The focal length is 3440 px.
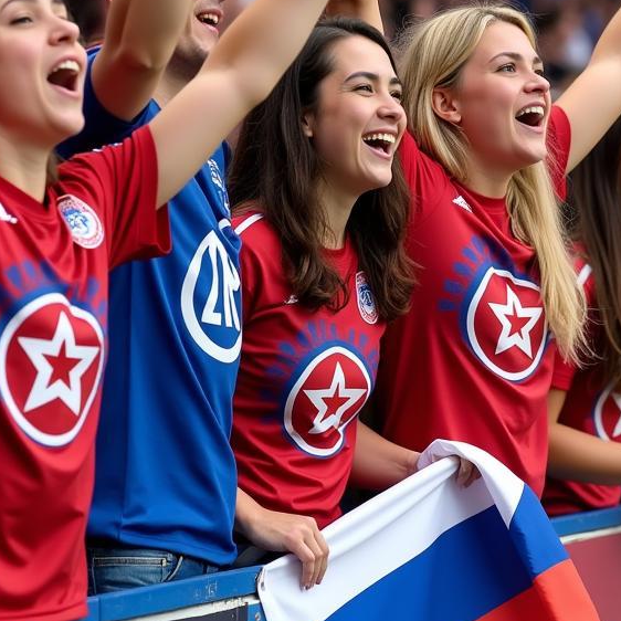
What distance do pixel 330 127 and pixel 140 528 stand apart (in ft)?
3.98

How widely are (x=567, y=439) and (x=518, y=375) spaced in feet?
2.49

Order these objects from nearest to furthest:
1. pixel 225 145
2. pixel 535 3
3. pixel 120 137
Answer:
1. pixel 120 137
2. pixel 225 145
3. pixel 535 3

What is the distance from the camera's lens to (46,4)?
494 centimetres

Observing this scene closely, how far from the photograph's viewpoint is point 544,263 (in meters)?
7.05

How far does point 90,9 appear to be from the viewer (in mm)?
6328

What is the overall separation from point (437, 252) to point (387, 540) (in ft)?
2.70

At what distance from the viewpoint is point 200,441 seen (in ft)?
18.4

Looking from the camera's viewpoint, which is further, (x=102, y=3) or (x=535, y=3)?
(x=535, y=3)

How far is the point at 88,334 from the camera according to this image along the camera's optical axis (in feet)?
15.9

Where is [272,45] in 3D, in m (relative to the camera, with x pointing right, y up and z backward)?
(-0.06, 0.42, -5.50)

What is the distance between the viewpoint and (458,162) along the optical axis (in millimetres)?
7159

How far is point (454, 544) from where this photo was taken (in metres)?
6.51

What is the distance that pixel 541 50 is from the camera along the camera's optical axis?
66.1 feet

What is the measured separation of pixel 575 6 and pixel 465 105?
68.0 ft

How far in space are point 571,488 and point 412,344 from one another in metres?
1.32

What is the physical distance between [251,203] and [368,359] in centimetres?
38

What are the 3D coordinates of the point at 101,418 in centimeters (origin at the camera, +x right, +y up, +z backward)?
(-34, -17, -558)

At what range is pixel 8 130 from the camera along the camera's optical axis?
4.93m

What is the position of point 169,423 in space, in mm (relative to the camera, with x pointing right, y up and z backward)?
(-229, -184, -5603)

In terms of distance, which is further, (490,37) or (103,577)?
(490,37)

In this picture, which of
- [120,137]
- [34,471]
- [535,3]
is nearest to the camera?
[34,471]
